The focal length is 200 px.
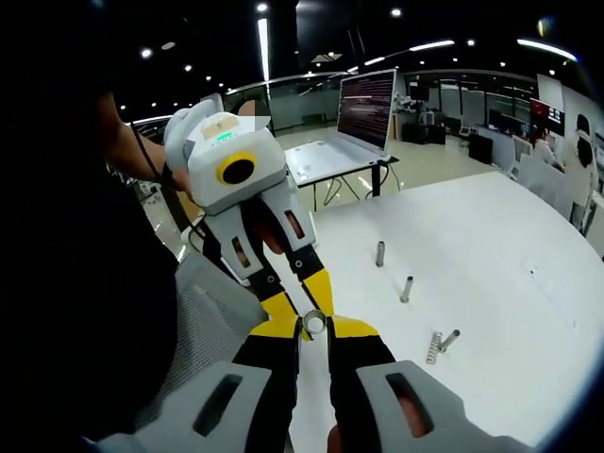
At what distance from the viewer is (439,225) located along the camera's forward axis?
44.9cm

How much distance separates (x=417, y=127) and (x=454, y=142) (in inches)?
45.04

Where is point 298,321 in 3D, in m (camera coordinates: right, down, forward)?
(-0.006, 0.053, 0.109)

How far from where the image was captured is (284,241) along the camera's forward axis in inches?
6.65

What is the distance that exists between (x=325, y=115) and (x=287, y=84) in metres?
1.46

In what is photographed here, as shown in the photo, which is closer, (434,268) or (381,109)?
(434,268)

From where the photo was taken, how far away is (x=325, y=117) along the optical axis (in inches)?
198.23

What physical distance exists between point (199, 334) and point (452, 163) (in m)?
4.03

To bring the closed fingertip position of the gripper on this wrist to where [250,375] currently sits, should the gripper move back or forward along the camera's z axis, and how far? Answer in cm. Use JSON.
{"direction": "back", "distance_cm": 7.3}

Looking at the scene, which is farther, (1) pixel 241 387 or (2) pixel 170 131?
(2) pixel 170 131

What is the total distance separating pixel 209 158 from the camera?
0.10 metres

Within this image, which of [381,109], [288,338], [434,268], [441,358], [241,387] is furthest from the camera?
[381,109]

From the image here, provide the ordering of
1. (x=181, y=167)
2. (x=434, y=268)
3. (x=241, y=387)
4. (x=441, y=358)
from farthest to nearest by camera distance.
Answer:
1. (x=434, y=268)
2. (x=441, y=358)
3. (x=181, y=167)
4. (x=241, y=387)

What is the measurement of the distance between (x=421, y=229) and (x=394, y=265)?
15.0 cm

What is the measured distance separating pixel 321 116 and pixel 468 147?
4031 mm

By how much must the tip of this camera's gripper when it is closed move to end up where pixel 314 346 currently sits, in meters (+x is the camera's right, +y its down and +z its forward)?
(0.004, 0.118, 0.146)

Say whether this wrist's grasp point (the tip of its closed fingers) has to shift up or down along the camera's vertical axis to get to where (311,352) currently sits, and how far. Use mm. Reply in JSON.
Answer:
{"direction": "down", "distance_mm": 124}

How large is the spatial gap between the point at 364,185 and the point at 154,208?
4.22 meters

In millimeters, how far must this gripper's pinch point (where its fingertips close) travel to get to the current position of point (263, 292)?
46

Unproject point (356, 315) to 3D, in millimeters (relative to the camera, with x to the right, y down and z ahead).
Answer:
(78, 142, 306)

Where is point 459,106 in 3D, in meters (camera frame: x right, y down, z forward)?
(3.628, -3.017, 3.090)

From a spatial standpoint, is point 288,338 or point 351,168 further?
point 351,168

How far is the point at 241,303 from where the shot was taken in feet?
1.04

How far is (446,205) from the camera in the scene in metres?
0.52

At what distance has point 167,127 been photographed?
103 mm

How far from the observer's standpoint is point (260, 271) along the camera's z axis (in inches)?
5.88

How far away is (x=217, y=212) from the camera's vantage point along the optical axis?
0.504ft
